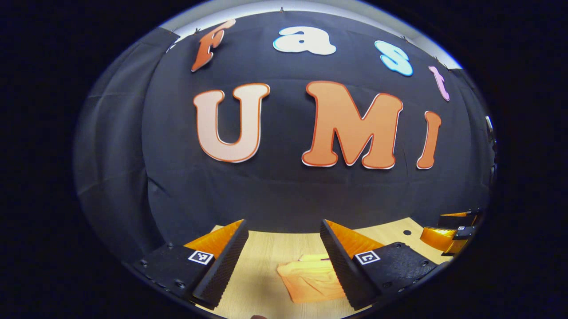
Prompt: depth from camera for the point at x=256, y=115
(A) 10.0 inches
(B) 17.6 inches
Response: B

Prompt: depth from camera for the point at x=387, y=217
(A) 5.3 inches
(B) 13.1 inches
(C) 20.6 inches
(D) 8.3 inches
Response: C

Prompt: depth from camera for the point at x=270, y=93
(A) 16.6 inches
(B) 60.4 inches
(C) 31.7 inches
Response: A

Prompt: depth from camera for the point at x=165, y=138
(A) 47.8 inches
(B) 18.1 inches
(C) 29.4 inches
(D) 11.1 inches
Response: B

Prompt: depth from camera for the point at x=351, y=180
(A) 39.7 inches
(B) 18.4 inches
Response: B

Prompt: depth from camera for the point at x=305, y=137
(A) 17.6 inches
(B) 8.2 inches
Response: A

